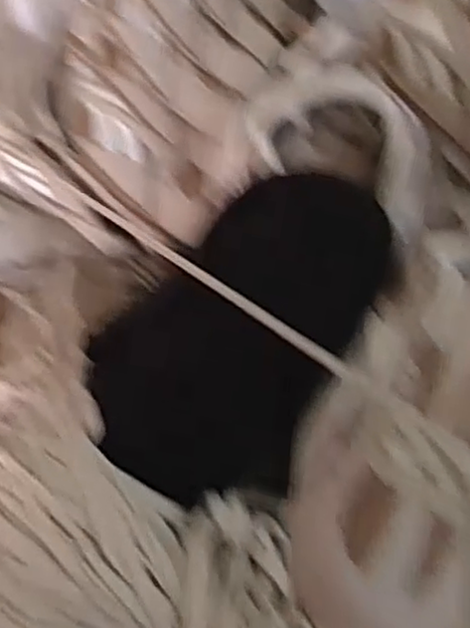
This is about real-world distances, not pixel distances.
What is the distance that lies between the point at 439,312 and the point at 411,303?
17mm

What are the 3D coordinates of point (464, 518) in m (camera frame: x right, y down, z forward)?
(0.125, 0.109, 0.421)

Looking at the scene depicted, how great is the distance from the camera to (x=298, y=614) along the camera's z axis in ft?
1.34

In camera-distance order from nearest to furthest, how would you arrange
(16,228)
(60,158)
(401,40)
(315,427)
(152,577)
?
1. (152,577)
2. (315,427)
3. (401,40)
4. (60,158)
5. (16,228)

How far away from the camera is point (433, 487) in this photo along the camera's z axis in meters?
0.42

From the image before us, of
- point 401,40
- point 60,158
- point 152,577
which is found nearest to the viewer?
point 152,577

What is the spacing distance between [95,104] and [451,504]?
44.4 centimetres

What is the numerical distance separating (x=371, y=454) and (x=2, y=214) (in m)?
0.46

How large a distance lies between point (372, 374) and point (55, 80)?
1.359ft

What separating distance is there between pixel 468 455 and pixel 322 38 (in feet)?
1.29

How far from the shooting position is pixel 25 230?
0.73 metres

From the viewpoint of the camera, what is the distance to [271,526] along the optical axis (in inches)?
16.73

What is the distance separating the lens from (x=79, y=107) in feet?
2.10

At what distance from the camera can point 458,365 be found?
42.2 cm

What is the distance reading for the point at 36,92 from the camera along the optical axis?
639mm

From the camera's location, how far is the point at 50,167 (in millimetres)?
649

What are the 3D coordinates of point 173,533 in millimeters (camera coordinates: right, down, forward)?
(-35, 120, 419)

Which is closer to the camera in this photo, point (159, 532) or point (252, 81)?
point (159, 532)

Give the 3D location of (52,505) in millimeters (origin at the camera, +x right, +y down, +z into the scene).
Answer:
(-98, 99, 393)

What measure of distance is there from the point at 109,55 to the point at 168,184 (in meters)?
0.13

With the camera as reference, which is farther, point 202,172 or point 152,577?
point 202,172

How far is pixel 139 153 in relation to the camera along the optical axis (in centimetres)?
63.8

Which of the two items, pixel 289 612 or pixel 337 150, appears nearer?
pixel 289 612
